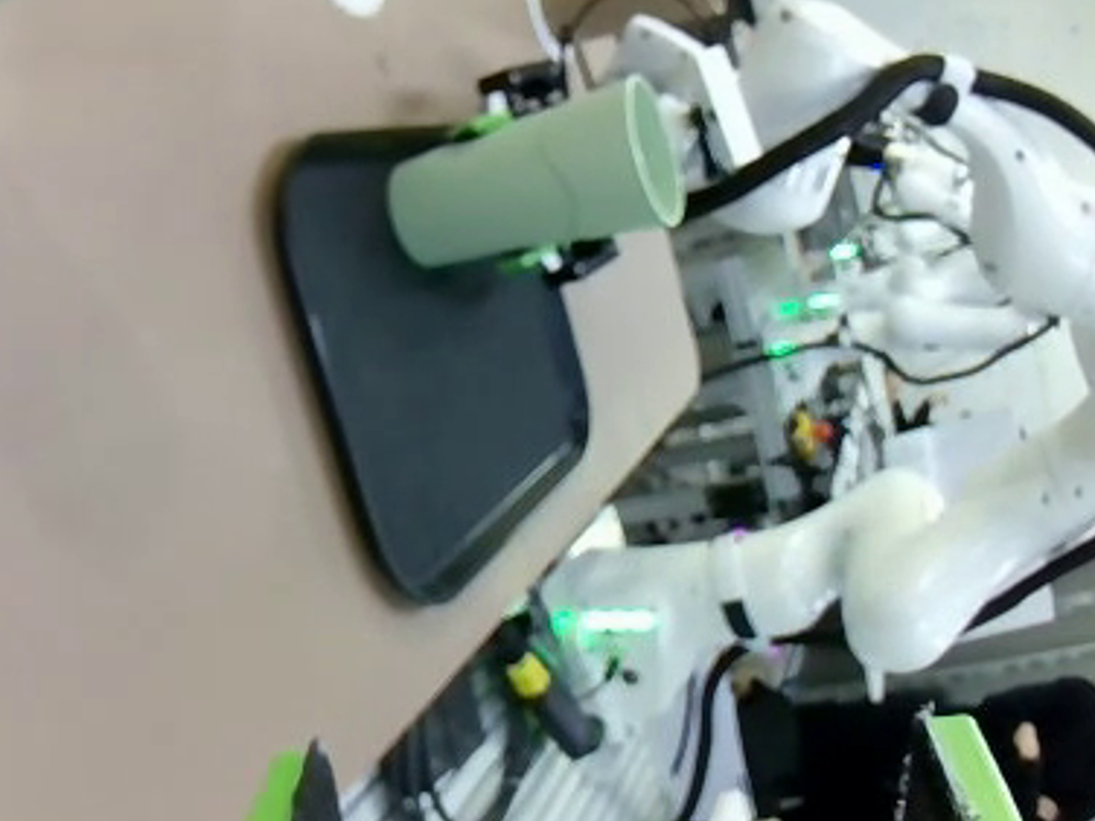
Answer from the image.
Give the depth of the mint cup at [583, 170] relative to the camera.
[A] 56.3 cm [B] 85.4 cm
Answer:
[A]
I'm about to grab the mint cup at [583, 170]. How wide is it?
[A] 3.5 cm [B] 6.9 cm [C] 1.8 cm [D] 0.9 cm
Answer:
[B]
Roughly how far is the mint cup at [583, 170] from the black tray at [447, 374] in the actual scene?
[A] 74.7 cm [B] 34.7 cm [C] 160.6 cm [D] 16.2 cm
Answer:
[D]
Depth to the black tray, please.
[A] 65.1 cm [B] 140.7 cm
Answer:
[A]
